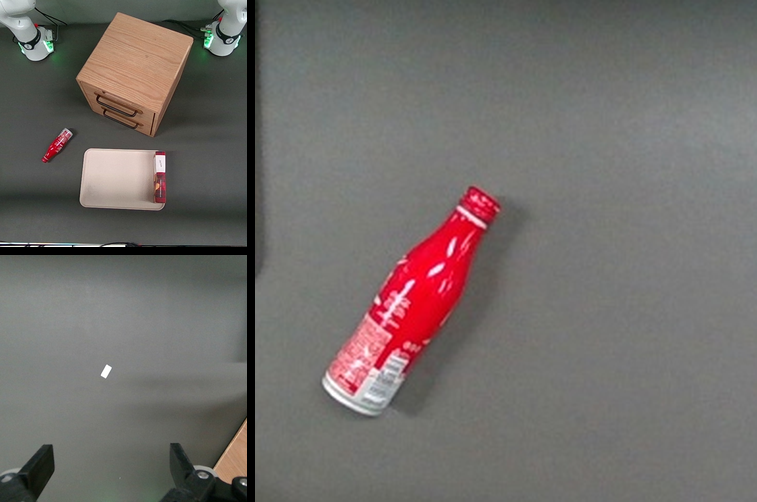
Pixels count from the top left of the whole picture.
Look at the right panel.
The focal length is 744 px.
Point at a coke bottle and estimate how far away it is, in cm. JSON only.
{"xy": [407, 304], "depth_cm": 53.3}
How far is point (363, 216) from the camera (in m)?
0.582
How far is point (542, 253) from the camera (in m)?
0.581
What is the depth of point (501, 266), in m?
0.583
